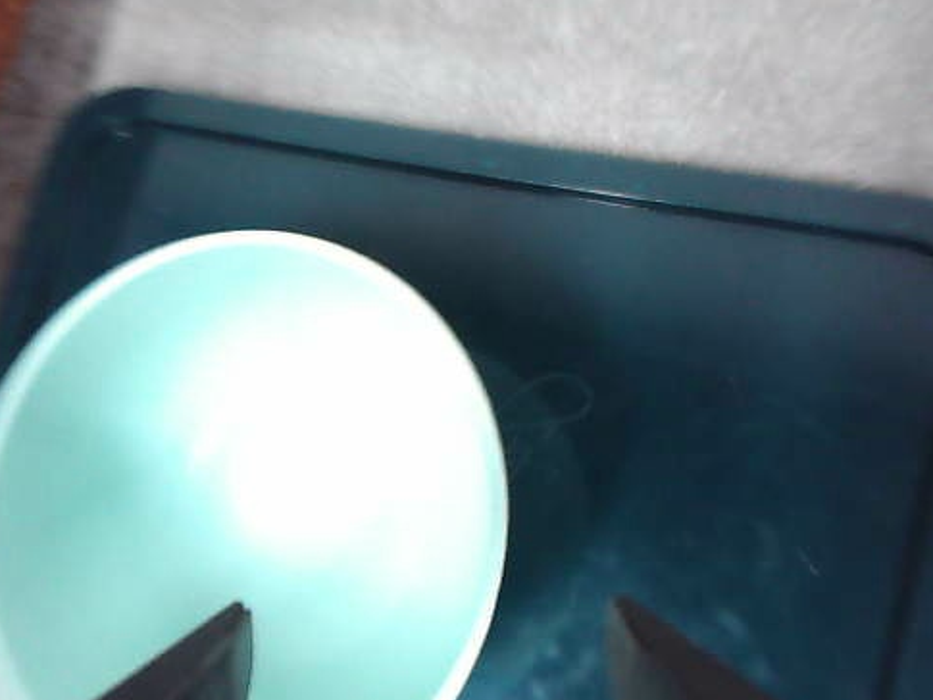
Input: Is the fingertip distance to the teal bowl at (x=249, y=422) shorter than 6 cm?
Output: Nope
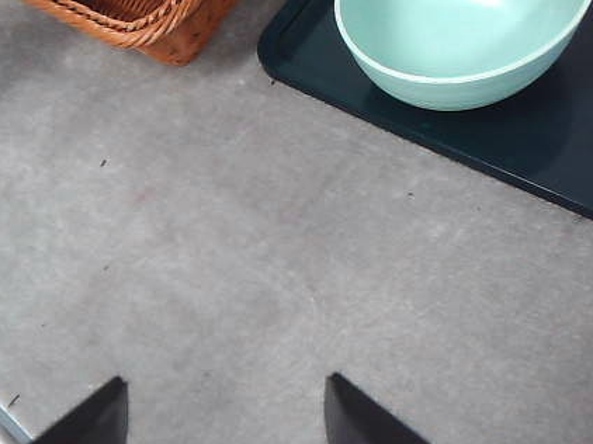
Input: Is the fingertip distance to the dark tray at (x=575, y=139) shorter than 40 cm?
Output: Yep
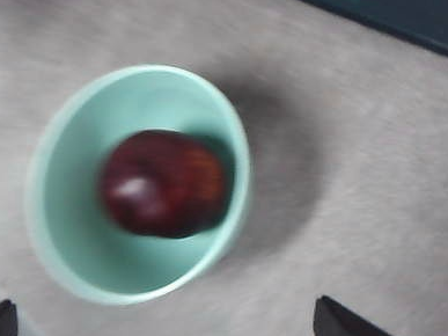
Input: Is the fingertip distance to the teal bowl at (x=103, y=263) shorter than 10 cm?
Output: Nope
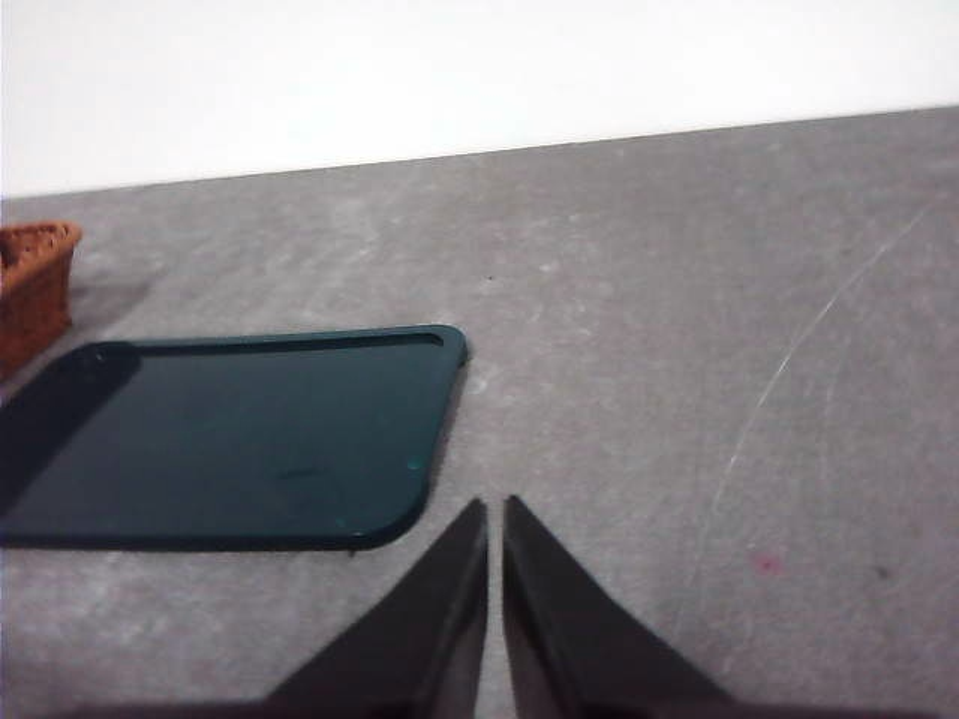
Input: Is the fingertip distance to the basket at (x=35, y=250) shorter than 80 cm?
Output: Yep
